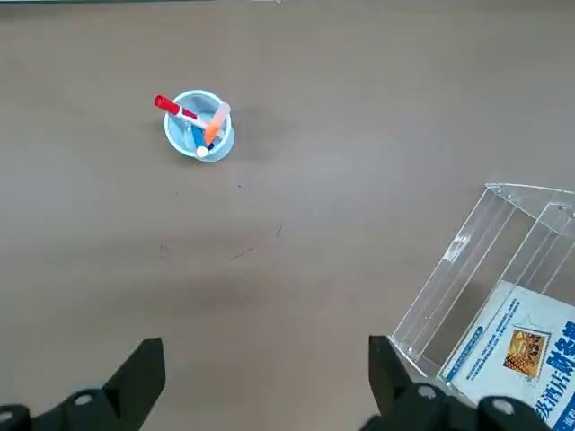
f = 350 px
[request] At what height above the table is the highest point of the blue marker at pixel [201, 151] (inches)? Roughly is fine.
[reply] 5
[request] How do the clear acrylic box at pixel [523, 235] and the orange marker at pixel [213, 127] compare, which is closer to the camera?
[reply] orange marker
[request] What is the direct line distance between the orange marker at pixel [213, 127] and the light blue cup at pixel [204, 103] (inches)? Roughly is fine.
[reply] 2
